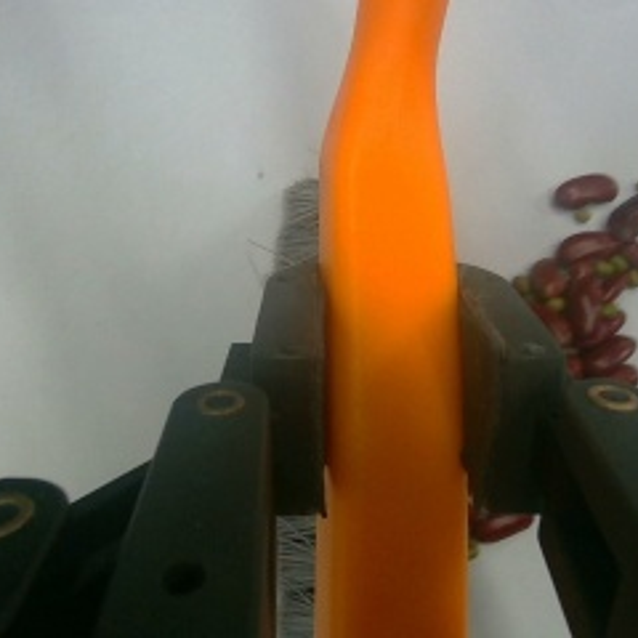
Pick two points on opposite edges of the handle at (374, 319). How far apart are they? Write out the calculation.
Physical size ≈ 2.0 cm
Edges: (328, 319), (455, 319)
Size in pixels = 455 − 328 = 127 px
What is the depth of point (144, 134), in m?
0.17
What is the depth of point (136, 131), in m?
0.18
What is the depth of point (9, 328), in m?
0.17
